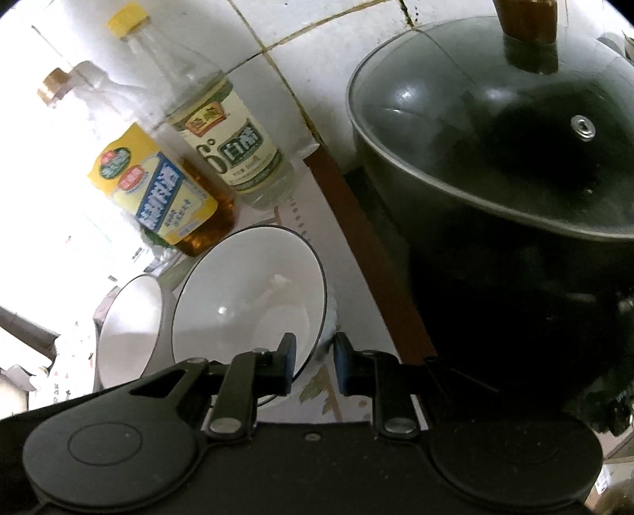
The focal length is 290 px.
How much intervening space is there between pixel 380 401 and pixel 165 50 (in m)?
0.277

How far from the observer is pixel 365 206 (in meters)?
0.260

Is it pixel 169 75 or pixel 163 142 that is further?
pixel 163 142

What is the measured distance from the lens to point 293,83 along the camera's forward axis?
0.751 ft

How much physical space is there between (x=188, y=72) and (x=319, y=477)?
0.859 feet

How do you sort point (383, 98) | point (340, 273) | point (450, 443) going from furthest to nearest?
point (340, 273), point (383, 98), point (450, 443)

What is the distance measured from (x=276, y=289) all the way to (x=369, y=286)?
72 millimetres

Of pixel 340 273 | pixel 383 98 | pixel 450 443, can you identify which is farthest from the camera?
pixel 340 273

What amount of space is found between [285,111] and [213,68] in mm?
86

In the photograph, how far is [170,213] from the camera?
0.264 m

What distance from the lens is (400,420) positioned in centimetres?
5.6

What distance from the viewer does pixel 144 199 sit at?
0.795ft

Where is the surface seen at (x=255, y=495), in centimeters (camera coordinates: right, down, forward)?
(-1.0, 3.8, 3.8)

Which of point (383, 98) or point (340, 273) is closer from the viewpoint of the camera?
point (383, 98)

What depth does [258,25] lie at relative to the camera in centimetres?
19.3

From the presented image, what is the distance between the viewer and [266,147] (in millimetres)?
249

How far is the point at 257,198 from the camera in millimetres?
280

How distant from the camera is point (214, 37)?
0.195 metres

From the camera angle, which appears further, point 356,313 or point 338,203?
point 338,203

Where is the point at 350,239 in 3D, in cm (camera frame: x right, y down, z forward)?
(2.9, -2.3, 24.1)

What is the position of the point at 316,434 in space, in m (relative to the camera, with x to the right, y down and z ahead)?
(0.000, 0.034, 0.054)

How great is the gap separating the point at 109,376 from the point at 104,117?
0.817 feet

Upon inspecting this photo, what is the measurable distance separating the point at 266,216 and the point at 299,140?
90 millimetres
